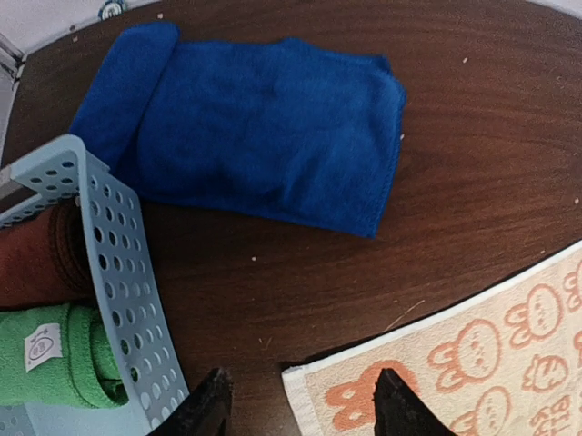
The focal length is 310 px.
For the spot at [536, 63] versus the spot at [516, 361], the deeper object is the spot at [536, 63].
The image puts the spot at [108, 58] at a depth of one hundred ninety-nine millimetres.
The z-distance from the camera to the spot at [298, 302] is two hundred two millimetres.
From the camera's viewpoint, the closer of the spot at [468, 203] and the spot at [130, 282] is the spot at [130, 282].
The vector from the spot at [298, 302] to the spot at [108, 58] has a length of two hundred fifty-two millimetres.
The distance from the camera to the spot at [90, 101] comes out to one hundred eighty-nine millimetres.
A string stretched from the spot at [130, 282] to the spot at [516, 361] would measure two hundred ninety millimetres.
